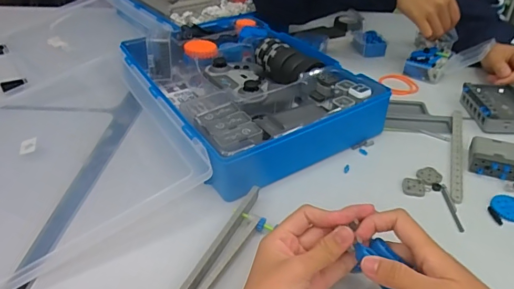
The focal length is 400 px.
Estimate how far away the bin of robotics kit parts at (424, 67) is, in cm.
71.6
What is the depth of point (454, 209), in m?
0.455
